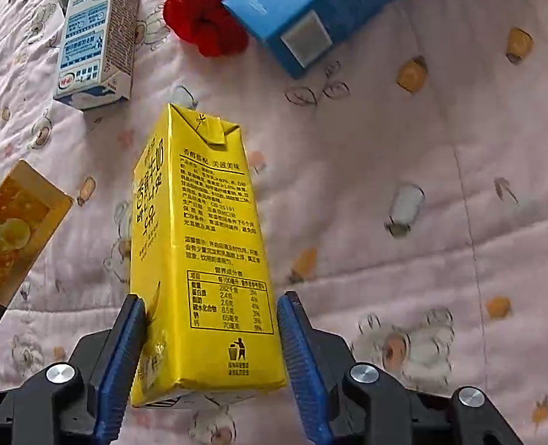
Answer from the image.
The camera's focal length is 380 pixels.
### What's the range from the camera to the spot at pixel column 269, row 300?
Around 12.2 cm.

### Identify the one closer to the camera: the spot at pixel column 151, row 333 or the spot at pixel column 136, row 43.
The spot at pixel column 151, row 333.

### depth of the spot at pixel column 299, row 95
Around 21.0 cm.

